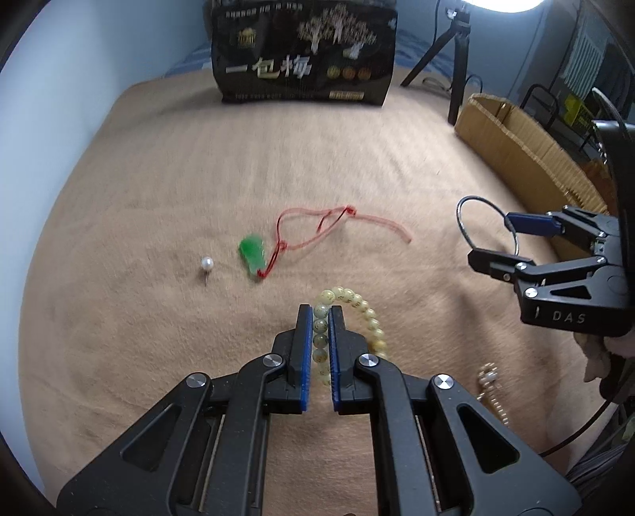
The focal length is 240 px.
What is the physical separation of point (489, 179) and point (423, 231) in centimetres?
14.6

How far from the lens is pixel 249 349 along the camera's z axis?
0.138m

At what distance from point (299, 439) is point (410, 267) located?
14.0 cm

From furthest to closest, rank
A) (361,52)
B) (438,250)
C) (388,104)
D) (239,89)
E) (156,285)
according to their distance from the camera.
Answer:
(388,104)
(239,89)
(361,52)
(438,250)
(156,285)

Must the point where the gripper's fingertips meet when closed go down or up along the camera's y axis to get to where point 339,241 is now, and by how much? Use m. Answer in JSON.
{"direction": "up", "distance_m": 0.041}

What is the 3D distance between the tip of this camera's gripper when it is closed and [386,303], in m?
0.053

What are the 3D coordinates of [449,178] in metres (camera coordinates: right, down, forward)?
(0.139, -0.077, 0.225)

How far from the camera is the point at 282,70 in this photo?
248 millimetres

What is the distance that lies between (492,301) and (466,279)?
3.1 centimetres

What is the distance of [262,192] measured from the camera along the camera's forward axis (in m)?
0.198

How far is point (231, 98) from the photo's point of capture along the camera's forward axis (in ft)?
0.918

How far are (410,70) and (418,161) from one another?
38.5cm

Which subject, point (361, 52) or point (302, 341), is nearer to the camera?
point (302, 341)

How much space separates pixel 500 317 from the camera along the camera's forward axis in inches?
6.04

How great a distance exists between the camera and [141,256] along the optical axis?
0.161m

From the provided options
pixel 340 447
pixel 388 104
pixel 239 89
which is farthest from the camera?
pixel 388 104

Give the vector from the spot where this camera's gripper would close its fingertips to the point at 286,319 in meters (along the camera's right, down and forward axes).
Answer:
(-0.020, 0.009, 0.019)

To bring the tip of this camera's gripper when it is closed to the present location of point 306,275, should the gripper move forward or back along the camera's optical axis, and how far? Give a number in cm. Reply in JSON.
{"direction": "forward", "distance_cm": 3.4}

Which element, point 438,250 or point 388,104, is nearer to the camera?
point 438,250

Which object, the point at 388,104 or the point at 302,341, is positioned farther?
the point at 388,104

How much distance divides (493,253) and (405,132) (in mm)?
193

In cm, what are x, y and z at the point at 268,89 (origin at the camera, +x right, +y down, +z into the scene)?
(-6.6, -21.2, 26.7)

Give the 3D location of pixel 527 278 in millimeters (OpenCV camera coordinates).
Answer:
(123, 17, 104)

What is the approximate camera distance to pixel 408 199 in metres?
0.204

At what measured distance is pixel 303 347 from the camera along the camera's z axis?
83 millimetres

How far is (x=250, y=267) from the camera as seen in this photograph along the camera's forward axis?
164mm
